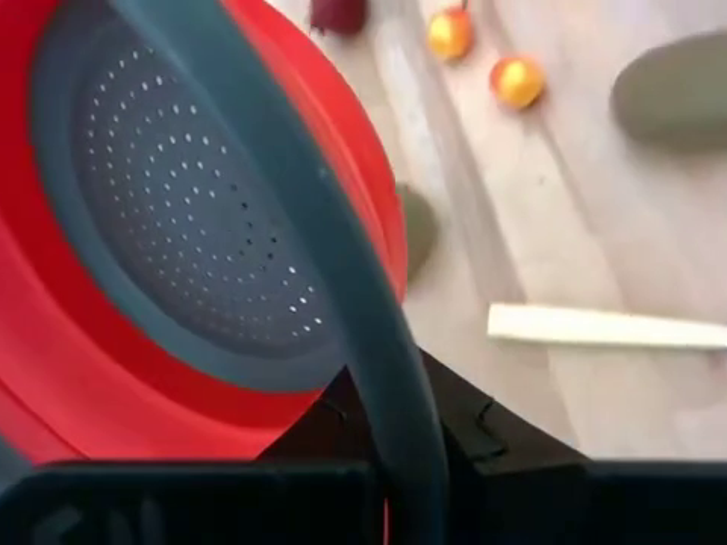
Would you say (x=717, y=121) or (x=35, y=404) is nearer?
(x=35, y=404)

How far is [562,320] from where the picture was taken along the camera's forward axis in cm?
27.2

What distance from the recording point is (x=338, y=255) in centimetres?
6.0

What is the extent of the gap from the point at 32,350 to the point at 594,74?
0.318 meters

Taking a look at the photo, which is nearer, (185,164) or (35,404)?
(185,164)

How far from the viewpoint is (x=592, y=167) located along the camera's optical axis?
285mm

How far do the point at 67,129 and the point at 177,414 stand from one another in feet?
0.342

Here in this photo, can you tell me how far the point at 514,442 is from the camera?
0.200ft

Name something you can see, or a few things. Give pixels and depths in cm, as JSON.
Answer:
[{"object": "knife", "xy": [653, 329], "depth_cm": 24.7}]

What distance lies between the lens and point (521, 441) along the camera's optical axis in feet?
0.202

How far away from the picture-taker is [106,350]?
18.0 centimetres

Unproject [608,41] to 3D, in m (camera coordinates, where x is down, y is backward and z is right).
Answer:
(-0.134, -0.290, 0.141)

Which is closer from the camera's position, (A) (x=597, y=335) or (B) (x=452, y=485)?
(B) (x=452, y=485)

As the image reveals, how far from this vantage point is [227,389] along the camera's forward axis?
0.565ft

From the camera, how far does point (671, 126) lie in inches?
10.37

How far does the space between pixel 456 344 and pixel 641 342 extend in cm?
10.5

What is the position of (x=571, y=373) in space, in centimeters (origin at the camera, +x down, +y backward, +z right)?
(5.5, -27.3, 11.4)
